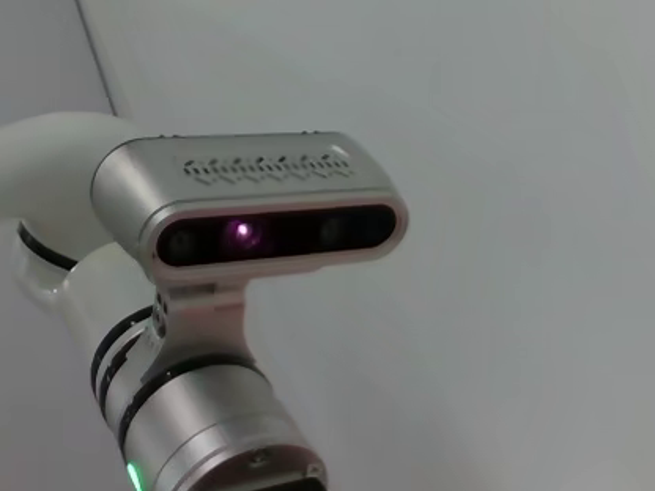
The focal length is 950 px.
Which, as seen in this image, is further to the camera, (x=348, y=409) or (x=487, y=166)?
(x=348, y=409)

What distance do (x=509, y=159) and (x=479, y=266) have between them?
0.109 meters

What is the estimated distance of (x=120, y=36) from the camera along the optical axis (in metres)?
1.337

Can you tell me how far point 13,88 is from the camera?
1272 millimetres

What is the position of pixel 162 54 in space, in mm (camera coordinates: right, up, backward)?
(-211, 245, -1232)

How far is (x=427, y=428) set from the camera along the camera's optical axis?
0.950 metres

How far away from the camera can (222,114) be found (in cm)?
113.9

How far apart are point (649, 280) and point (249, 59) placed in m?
0.545

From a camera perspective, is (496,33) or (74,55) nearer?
(496,33)

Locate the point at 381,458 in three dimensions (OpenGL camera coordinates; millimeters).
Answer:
(60, -235, -1043)

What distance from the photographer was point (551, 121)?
2.298 feet

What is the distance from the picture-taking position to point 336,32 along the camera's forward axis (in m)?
0.897

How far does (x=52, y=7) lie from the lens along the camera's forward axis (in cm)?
131.4

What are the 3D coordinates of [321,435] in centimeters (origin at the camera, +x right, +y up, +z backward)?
(-0.7, -23.1, -115.4)

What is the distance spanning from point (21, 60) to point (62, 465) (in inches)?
21.22

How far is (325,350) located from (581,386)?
1.317ft

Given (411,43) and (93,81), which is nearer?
(411,43)

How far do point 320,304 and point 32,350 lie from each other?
0.356 meters

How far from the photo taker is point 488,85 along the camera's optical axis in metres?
0.745

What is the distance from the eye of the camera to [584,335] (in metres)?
0.729

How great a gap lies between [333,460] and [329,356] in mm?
144
